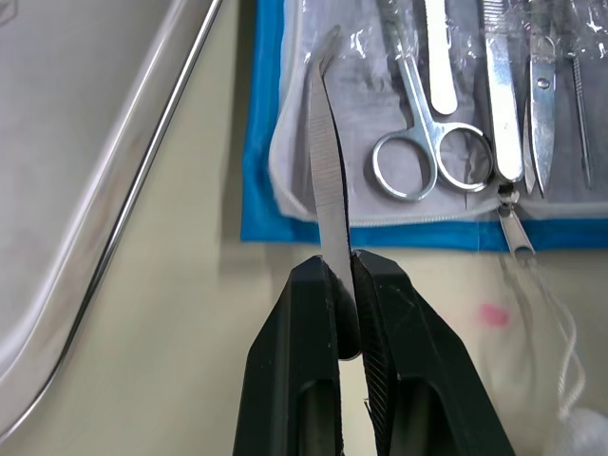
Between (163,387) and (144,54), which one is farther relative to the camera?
(144,54)

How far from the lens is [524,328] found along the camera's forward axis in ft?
0.422

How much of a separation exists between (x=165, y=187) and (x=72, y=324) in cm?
5.4

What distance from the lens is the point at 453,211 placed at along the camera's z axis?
134 millimetres

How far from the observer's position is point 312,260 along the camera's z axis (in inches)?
3.44

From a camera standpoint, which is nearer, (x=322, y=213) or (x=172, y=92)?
(x=322, y=213)

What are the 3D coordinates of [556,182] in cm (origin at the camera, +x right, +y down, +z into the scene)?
(9.2, -1.6, 13.5)

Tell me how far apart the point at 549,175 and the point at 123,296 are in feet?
0.516

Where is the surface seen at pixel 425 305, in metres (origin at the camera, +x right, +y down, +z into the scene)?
(0.023, 0.015, 0.071)

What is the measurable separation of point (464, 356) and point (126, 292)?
0.108 metres

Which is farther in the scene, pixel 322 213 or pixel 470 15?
pixel 470 15

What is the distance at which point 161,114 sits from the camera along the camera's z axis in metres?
0.139

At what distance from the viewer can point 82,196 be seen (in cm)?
13.4

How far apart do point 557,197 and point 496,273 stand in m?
0.036

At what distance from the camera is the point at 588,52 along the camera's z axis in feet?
0.480

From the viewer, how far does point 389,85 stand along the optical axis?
141 millimetres

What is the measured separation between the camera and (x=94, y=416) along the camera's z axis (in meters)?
0.115

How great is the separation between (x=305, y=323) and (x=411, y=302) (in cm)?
2.1

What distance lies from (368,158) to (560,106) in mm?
78

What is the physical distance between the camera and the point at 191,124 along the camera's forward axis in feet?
0.460

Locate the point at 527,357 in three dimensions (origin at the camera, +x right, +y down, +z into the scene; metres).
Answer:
(0.076, 0.044, 0.126)
